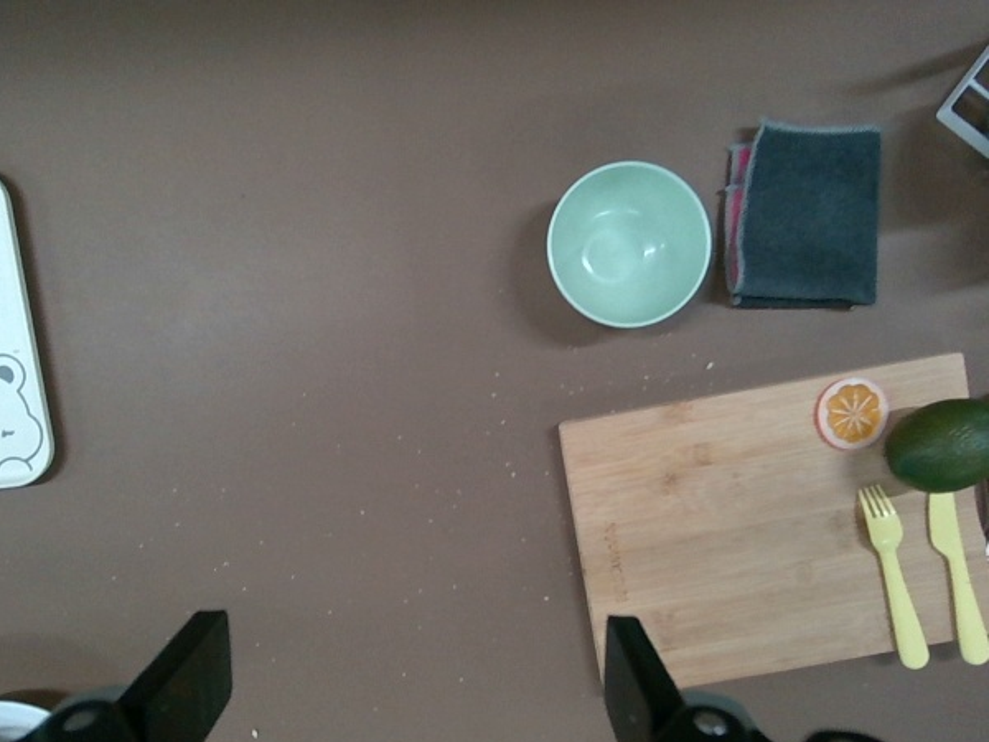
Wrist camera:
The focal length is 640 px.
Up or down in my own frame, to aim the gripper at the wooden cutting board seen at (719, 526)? Down.
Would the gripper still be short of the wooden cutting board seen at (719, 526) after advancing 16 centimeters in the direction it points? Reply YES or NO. YES.
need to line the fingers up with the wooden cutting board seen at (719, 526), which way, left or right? Right.
